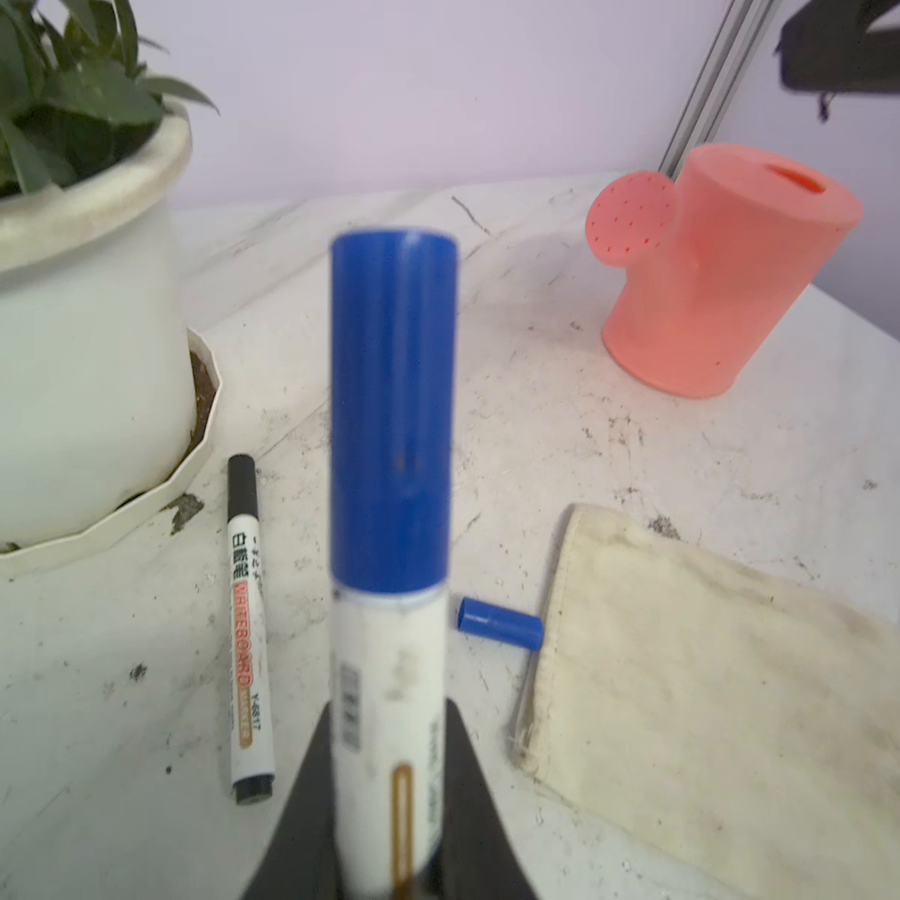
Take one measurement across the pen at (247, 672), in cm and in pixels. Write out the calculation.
True size ≈ 13.6 cm
Opposite edges: (237, 454), (253, 802)
Size in pixels = √((253 - 237)² + (802 - 454)²) = 348 px
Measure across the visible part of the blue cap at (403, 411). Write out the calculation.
True size ≈ 1.2 cm
Opposite edges: (331, 411), (451, 412)
Size in pixels = √((451 - 331)² + (412 - 411)²) = 120 px
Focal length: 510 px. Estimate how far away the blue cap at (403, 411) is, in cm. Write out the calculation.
Depth = focal length · true size / size in pixels = 510 · 1.2 / 120 = 5.1 cm
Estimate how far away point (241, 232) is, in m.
0.406
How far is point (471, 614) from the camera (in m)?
0.213
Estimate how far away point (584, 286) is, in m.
0.419
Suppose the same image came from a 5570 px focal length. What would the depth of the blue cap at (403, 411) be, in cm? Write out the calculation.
Depth = focal length · true size / size in pixels = 5570 · 1.2 / 120 = 55.7 cm
